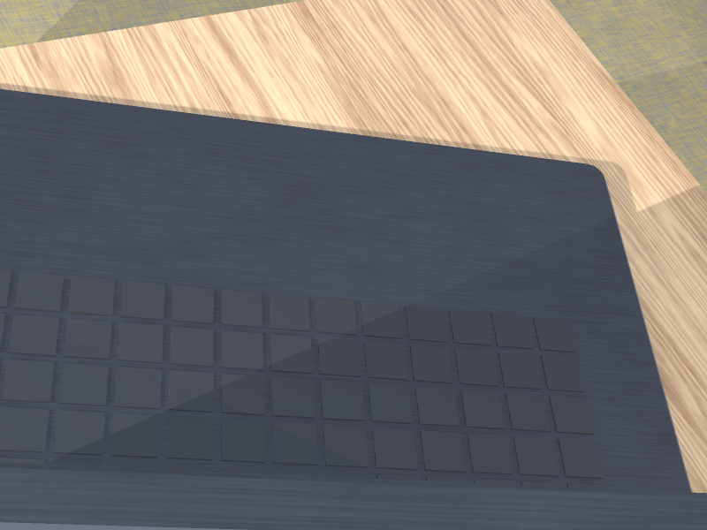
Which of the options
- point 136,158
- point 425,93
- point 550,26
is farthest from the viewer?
point 550,26

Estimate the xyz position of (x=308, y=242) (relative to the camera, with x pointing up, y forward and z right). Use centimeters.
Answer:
(0.9, 44.2, -1.9)

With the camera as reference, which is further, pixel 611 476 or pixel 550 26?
pixel 550 26

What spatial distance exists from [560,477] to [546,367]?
0.049 metres

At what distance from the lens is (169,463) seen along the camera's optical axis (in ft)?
1.208

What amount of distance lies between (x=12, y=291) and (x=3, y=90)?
10.2 centimetres

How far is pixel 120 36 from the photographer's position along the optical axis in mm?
501

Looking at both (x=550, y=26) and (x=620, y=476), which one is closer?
(x=620, y=476)

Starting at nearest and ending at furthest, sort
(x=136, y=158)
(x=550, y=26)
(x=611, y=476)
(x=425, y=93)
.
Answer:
(x=611, y=476) < (x=136, y=158) < (x=425, y=93) < (x=550, y=26)

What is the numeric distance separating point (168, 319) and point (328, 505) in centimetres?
26.0

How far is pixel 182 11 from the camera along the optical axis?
1820mm

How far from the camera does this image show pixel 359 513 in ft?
0.499

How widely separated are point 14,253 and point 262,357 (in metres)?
0.102

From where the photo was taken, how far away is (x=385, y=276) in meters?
0.442

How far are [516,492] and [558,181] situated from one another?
1.175ft

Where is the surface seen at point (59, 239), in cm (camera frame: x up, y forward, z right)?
(1.0, 41.1, -11.4)

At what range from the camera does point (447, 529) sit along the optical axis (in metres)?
0.155

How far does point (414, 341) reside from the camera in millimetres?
426

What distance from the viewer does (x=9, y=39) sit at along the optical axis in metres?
1.679

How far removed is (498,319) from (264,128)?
0.135 meters

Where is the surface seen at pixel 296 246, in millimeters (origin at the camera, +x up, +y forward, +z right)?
(8, 439, -24)

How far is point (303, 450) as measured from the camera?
1.258 ft
